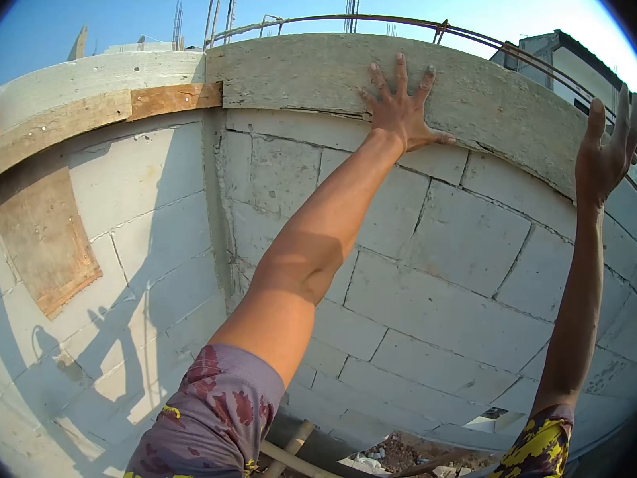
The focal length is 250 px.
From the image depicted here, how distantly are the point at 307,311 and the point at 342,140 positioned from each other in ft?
1.255

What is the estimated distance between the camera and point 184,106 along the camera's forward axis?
43.1 centimetres

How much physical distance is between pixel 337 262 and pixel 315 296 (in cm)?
4.3

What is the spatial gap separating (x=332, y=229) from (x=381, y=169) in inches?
4.29

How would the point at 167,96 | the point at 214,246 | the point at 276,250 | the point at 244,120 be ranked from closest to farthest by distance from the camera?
the point at 276,250 → the point at 167,96 → the point at 244,120 → the point at 214,246

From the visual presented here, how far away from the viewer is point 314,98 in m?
0.419

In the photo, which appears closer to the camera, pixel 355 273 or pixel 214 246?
pixel 355 273

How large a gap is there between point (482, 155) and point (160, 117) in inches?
27.17

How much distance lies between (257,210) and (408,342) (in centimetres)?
56.9

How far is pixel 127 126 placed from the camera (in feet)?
1.230

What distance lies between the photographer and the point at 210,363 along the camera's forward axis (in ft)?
0.504

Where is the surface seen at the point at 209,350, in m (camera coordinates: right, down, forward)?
(-0.086, 0.089, 0.167)

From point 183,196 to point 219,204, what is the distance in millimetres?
136

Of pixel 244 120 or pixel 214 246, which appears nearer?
pixel 244 120

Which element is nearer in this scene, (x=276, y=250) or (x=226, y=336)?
(x=226, y=336)

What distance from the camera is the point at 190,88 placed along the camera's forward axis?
424mm

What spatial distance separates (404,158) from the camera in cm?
43.9

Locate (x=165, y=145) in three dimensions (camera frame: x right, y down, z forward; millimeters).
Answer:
(-372, -231, 485)

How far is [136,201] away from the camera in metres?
0.465

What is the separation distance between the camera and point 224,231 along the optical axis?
0.760 m

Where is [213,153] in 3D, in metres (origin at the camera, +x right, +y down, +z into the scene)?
(-0.301, -0.250, 0.634)

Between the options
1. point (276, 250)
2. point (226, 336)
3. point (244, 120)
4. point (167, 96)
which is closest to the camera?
point (226, 336)

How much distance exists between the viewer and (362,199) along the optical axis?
271 millimetres
